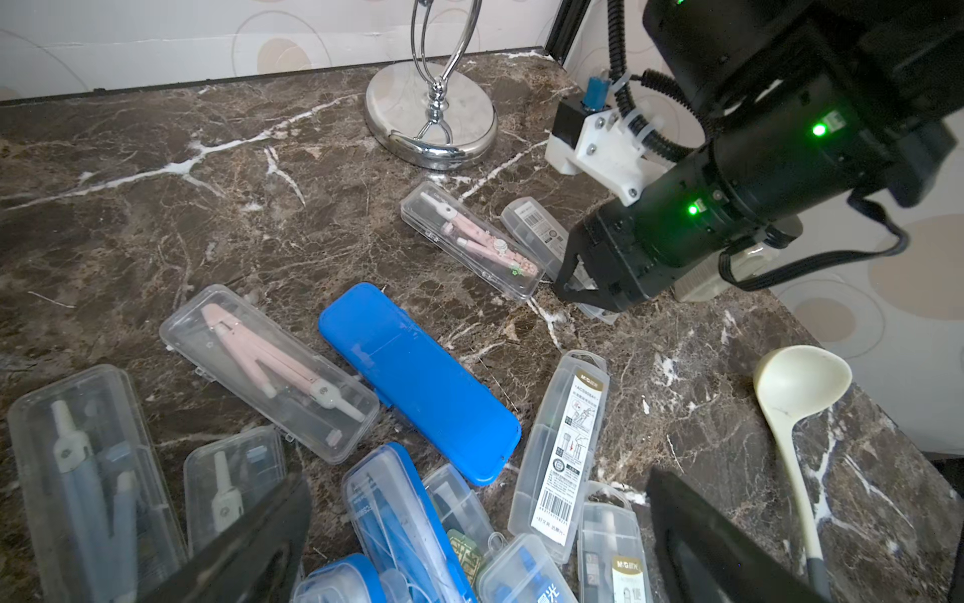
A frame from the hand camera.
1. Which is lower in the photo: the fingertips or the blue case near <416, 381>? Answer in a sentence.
The fingertips are lower in the photo.
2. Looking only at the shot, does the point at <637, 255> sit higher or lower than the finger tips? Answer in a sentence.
In the shot, the point at <637, 255> appears higher than the finger tips.
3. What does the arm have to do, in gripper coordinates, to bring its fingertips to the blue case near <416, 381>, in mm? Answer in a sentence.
You'd move 41mm left, 61mm down and 119mm forward.
